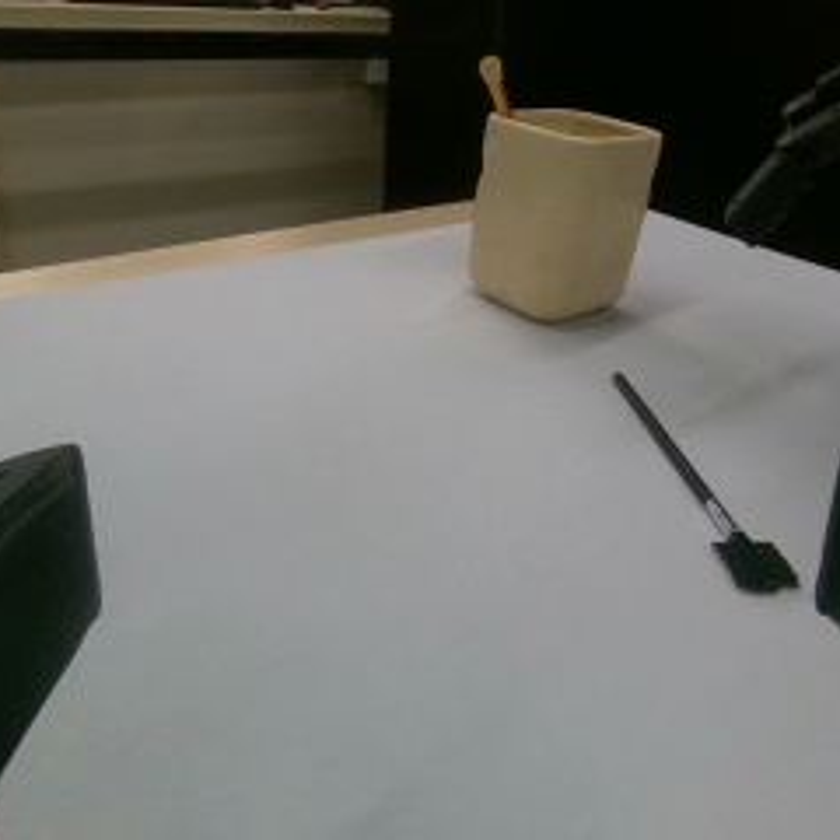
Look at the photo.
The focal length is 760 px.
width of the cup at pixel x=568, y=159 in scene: 3.9 inches
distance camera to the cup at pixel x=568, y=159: 16.1 inches
